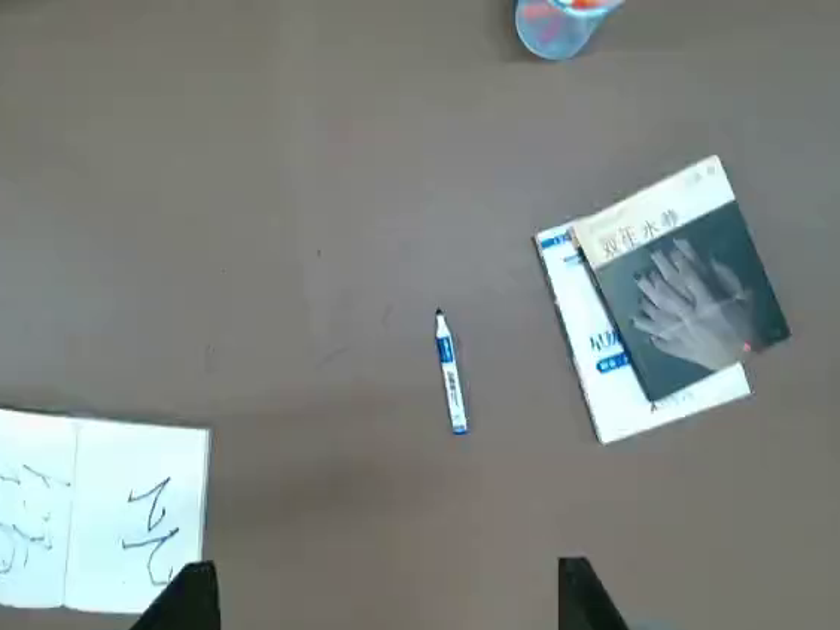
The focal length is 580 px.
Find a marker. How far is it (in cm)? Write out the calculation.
Pixel: (450, 373)
Edges: (439, 310), (461, 434)
Apparent size = √((461 - 439)² + (434 - 310)²) = 126 px
Real size ≈ 13.7 cm
Depth = focal length × real size / apparent size = 580 × 13.7 / 126 = 63.1 cm
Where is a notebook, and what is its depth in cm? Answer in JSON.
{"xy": [72, 507], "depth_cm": 61.7}
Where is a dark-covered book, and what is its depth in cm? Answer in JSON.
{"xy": [691, 298], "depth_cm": 60.1}
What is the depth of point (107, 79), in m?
0.596
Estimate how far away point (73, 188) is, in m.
0.604
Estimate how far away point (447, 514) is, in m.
0.641
